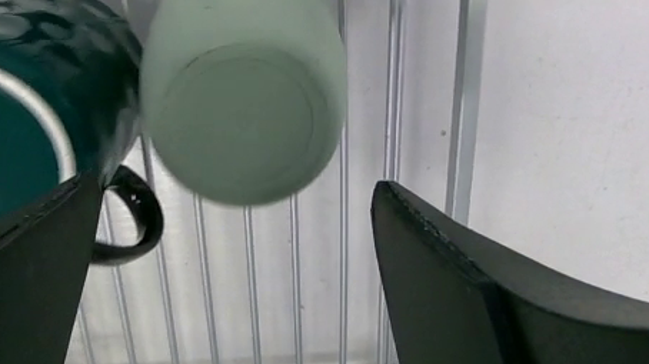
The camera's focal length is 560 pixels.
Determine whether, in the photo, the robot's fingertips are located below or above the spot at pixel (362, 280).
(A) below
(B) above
B
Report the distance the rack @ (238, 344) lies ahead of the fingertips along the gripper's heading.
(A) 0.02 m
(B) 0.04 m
B
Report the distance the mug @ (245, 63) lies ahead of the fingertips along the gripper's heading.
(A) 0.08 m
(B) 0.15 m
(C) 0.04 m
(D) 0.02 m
D
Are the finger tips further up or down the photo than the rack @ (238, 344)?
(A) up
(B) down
A
